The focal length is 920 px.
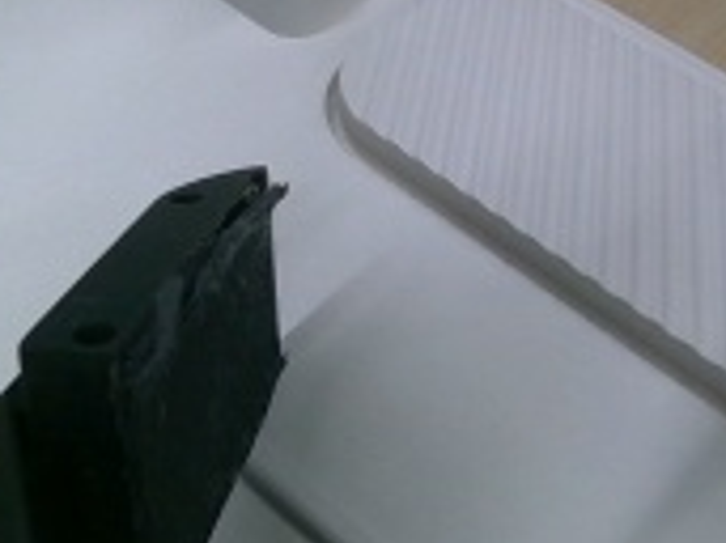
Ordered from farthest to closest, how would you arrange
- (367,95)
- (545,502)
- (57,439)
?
1. (367,95)
2. (545,502)
3. (57,439)

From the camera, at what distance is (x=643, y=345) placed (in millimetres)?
117

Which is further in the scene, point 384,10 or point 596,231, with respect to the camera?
point 384,10

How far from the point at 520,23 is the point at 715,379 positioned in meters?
0.060

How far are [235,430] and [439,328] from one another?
0.040 m

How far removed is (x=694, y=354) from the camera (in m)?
0.112

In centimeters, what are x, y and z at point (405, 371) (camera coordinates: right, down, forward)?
(0.6, 1.2, 11.7)

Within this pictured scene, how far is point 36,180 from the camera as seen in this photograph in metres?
0.134

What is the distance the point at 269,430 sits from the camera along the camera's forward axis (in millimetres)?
102

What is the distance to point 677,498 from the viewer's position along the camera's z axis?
0.109 metres

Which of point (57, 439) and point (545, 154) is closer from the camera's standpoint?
point (57, 439)

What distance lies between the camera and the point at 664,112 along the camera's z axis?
0.128 metres

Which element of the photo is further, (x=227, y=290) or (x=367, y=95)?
(x=367, y=95)

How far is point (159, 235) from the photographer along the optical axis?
0.270 feet

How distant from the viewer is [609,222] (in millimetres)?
120

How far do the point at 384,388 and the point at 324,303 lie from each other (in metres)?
0.014

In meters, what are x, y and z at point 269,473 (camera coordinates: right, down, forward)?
(-0.009, 0.020, 0.099)

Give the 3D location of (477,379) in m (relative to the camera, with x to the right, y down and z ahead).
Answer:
(0.015, 0.013, 0.116)

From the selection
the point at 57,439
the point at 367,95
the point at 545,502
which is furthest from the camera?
the point at 367,95

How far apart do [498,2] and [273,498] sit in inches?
3.21

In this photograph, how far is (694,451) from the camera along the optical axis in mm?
111

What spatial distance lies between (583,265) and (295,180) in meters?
0.042
